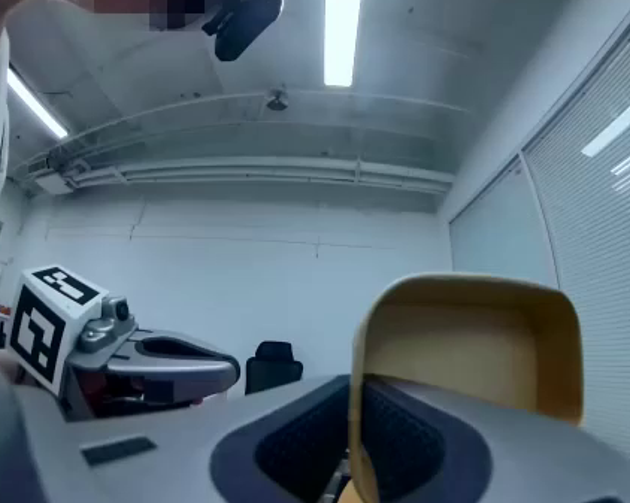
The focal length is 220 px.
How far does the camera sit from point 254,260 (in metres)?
2.451

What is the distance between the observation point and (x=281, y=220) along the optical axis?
260.6 centimetres

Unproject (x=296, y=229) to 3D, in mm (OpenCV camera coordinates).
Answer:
(-211, -251, 2547)

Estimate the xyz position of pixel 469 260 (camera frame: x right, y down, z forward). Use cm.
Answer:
(134.6, 6.8, 169.6)

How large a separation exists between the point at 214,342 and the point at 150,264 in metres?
1.326

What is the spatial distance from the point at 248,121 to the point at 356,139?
4.168 feet

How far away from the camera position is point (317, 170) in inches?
87.70

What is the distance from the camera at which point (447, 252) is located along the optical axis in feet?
6.894

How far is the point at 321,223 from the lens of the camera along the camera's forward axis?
255.0 centimetres

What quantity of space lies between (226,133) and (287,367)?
9.791 feet

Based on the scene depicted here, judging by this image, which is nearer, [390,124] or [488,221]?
[488,221]

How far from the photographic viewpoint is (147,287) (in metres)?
2.471

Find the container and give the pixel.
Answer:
(482, 348)

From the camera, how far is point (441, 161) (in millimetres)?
2322

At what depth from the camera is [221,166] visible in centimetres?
230.5

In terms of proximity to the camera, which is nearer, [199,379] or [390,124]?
[199,379]

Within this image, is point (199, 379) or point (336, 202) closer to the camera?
point (199, 379)

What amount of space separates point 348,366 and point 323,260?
1.096 m
